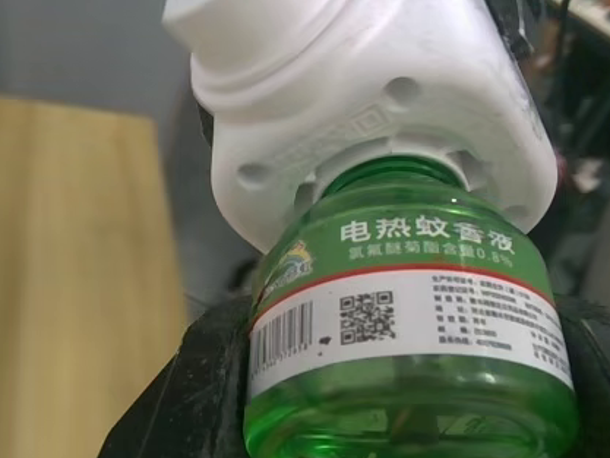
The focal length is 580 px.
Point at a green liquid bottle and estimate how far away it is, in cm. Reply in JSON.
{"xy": [408, 366], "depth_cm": 5.9}
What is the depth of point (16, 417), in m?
0.306
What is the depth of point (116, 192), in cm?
47.3
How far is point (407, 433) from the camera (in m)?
0.067
